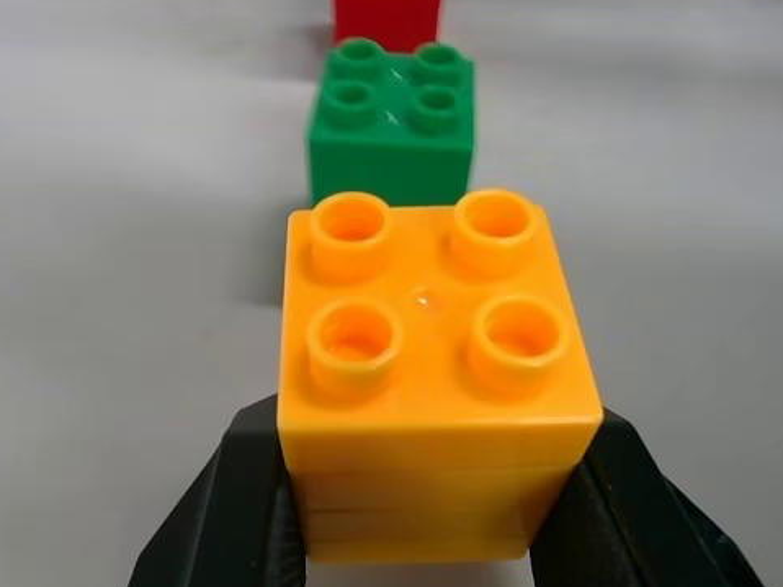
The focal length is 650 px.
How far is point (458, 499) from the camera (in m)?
0.077
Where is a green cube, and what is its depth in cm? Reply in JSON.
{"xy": [391, 125], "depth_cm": 12.2}
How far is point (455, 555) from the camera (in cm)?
8.6
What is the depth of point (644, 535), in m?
0.063
